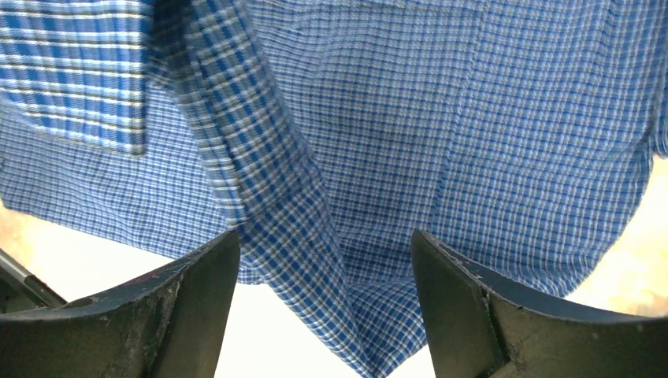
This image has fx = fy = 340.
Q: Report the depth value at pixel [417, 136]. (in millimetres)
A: 284 mm
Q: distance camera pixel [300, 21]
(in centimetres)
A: 30.6 cm
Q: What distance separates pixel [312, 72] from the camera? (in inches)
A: 11.9 in
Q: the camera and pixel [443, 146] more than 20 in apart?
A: no
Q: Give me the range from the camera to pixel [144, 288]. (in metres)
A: 0.084 m
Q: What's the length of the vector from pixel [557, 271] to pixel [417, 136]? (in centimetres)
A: 15.1 cm
